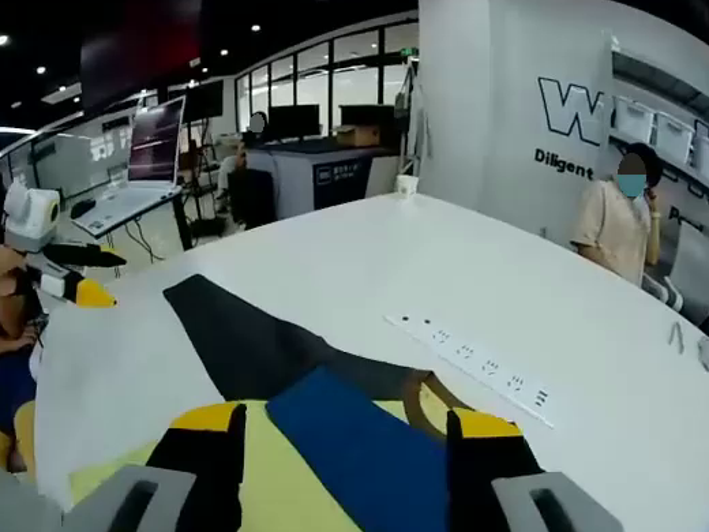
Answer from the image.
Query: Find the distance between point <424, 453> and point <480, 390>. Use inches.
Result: around 4.5 inches
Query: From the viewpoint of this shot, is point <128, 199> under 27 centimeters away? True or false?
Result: false
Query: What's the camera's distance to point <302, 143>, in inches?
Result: around 102.6 inches
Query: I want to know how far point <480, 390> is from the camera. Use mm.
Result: around 303 millimeters
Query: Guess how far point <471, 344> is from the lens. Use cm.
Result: around 37.4 centimeters
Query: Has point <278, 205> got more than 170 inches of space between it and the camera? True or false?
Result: false
